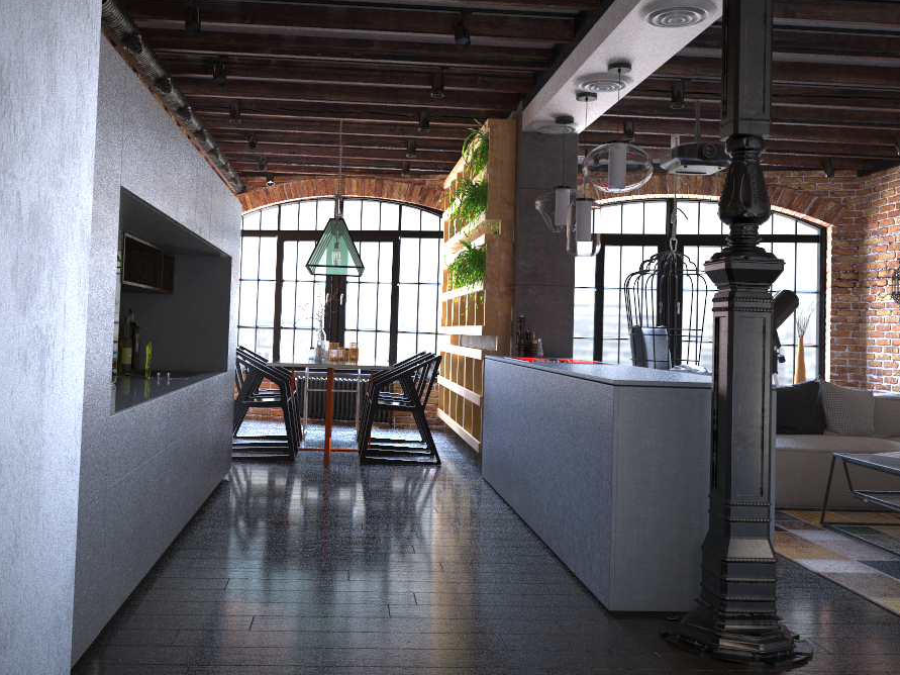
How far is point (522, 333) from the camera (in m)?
6.040
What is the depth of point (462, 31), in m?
4.752
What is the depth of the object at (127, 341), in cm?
528.9
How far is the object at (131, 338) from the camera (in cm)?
542.0
